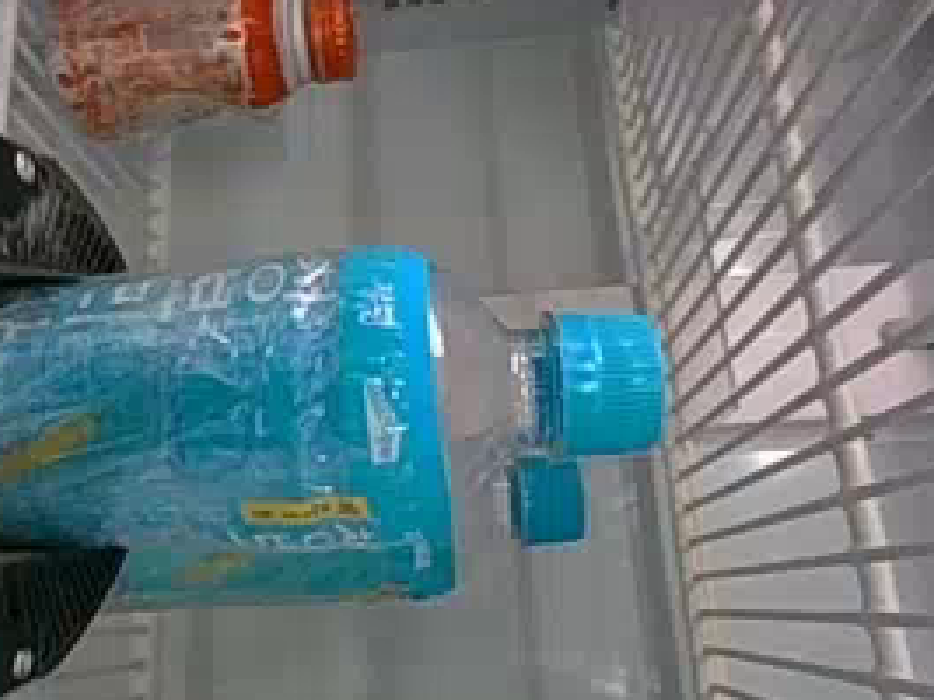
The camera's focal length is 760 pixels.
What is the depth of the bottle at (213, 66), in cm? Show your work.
Actual size ≈ 12.8 cm
Edge pixels: (54, 66), (355, 66)
Apparent size = 355 - 54 = 301 px
Distance from the camera = focal length * actual size / apparent size = 760 * 12.8 / 301 = 32.3 cm
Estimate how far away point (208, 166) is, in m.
0.482
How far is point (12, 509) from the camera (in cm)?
14.8
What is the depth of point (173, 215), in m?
0.474
